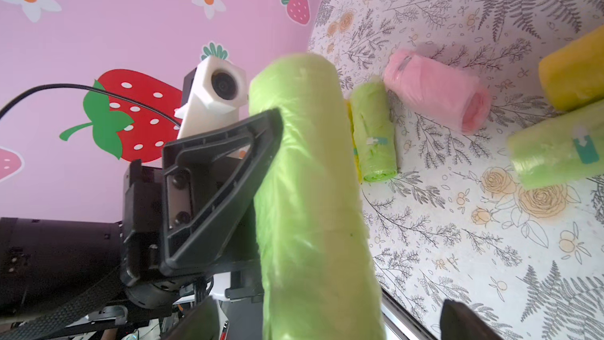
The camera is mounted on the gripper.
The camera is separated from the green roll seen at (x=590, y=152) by 0.21 metres.
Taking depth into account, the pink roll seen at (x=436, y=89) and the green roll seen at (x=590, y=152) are 0.14 metres apart.
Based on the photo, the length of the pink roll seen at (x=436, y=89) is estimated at 0.14 metres.
